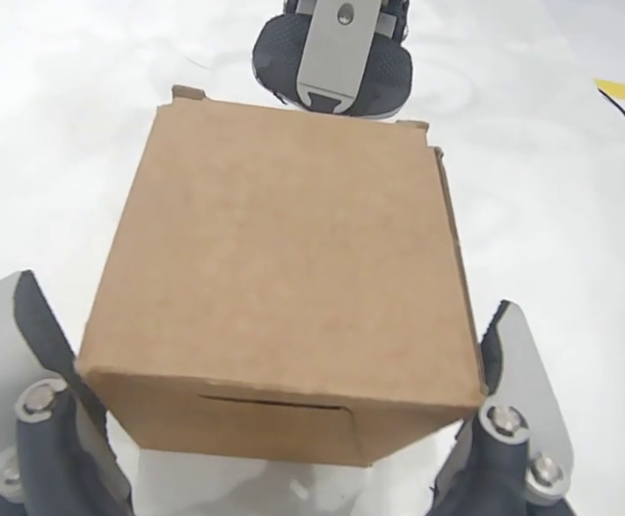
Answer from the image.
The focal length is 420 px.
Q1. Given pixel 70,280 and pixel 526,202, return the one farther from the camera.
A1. pixel 526,202

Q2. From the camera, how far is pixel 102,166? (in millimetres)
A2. 205

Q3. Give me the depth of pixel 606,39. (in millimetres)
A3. 1812

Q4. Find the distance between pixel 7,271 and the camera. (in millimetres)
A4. 164

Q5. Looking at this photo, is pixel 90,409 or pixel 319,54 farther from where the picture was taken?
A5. pixel 319,54

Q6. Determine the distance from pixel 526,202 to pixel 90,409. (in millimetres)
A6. 242

